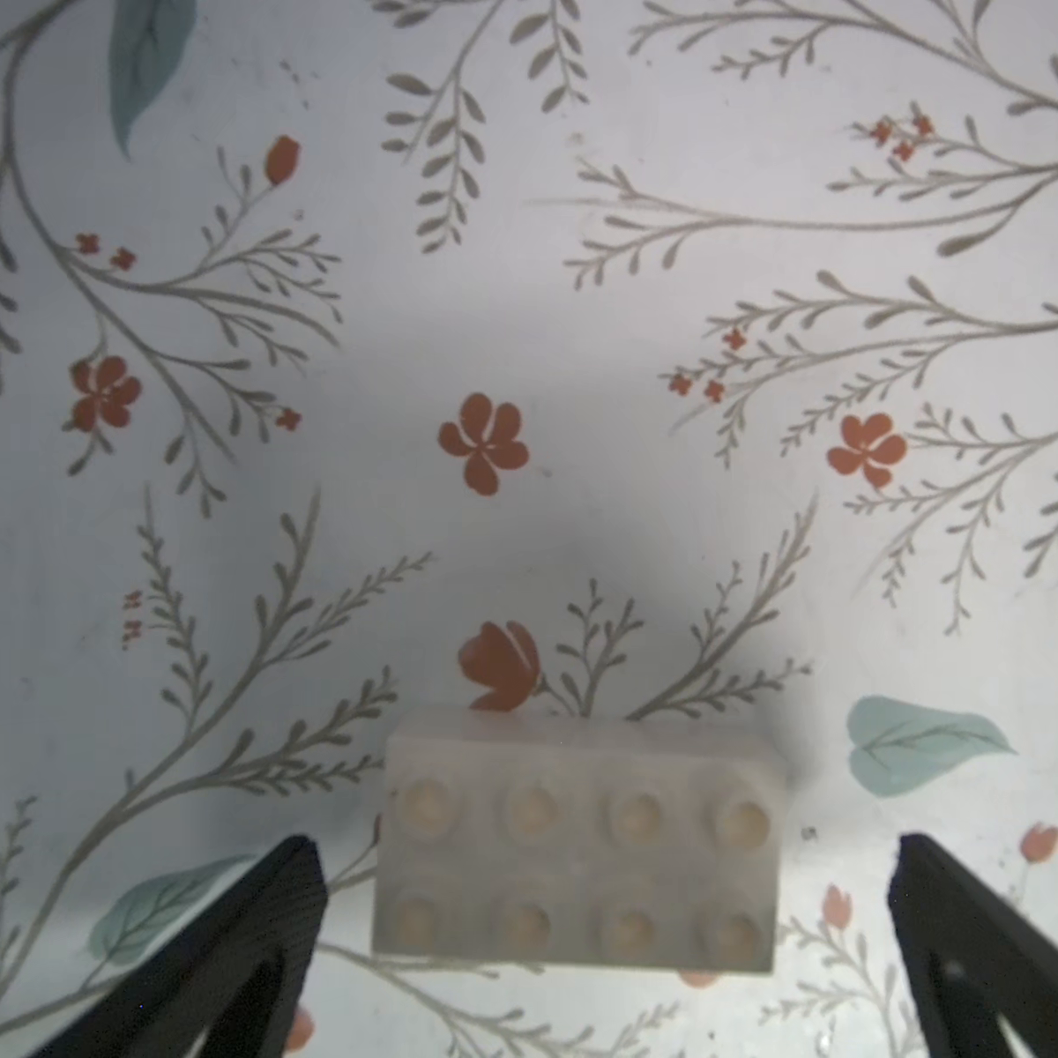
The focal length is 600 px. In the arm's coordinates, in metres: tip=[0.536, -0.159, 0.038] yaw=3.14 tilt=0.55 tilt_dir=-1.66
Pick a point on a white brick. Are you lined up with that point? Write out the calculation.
White brick: at (576, 843)
Going straight down, the gripper lands at: (603, 864)
Gap right in the picture ≈ -0.004 m
Gap up in the picture ≈ 0.005 m
Picture right, in the arm's axes = (cos(yaw), sin(yaw)) = (cos(3.14), sin(3.14)) = (-1.000, 0.002)
Picture up, in the arm's axes = (-sin(yaw), cos(yaw)) = (-0.002, -1.000)
Move = gap right × picture right + gap up × picture up = -0.004 × (-1.000, 0.002) + 0.005 × (-0.002, -1.000) = (0.004, -0.005) m
New position = tip + move = (0.536, -0.159) + (0.004, -0.005) = (0.540, -0.164) m
Length of the move = √(0.004² + (-0.005)²) = 0.006 m
Lined up (within 0.02 m)? 0.006 < 0.02, so yes
